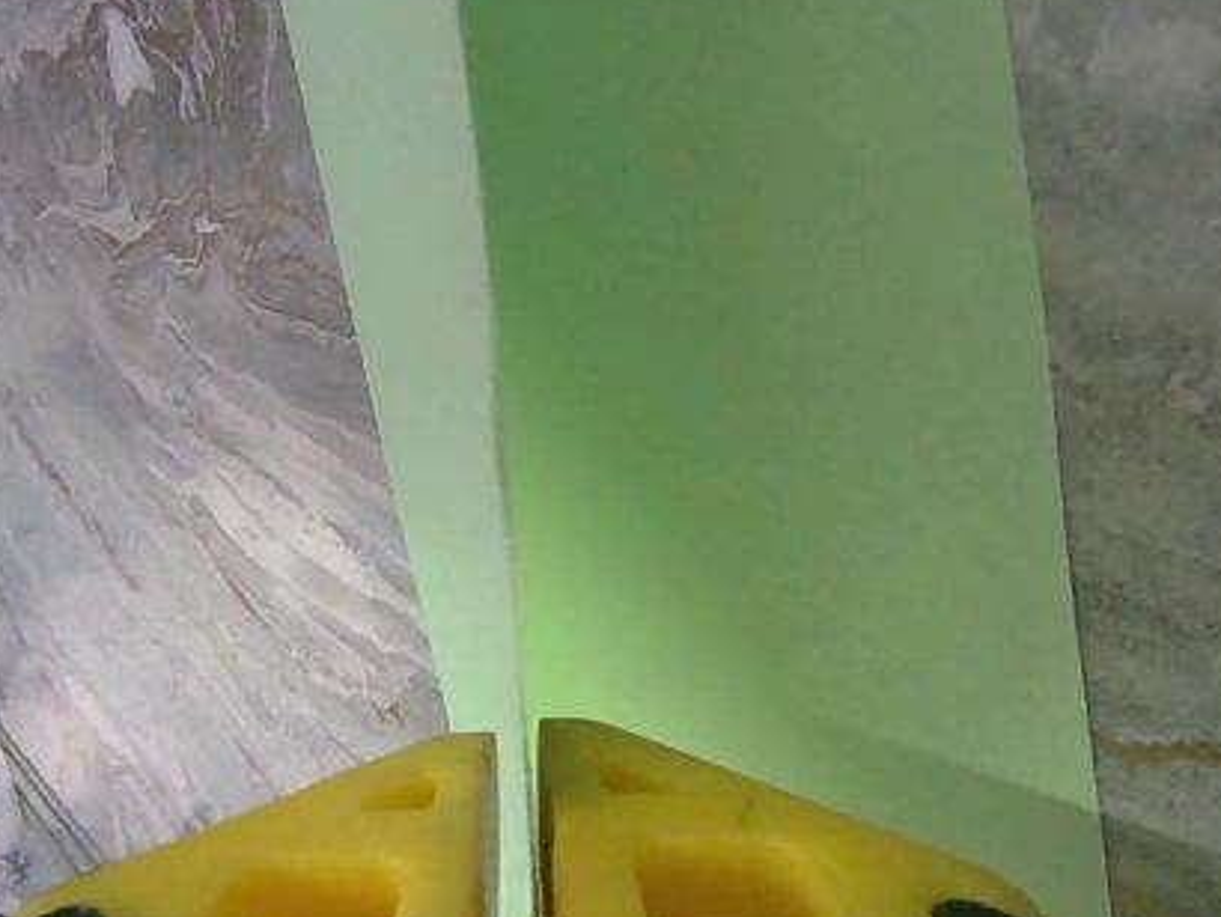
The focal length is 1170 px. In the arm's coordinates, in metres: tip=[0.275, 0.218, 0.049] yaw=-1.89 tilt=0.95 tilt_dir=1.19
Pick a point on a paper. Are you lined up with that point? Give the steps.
Paper: at (784, 531)
Spot straight below the gripper: (749, 655)
Error right in the picture ≈ 0.003 m
Error up in the picture ≈ 0.014 m
Picture right, in the arm's axes = (cos(yaw), sin(yaw)) = (cos(-1.89), sin(-1.89)) = (-0.314, -0.949)
Picture up, in the arm's axes = (-sin(yaw), cos(yaw)) = (0.949, -0.314)
Move = error right × picture right + error up × picture up = 0.003 × (-0.314, -0.949) + 0.014 × (0.949, -0.314) = (0.012, -0.007) m
Target = tip + move = (0.275, 0.218) + (0.012, -0.007) = (0.287, 0.211) m
Length of the move = √(0.012² + (-0.007)²) = 0.014 m
Lined up (within 0.02 m)? 0.014 < 0.02, so yes
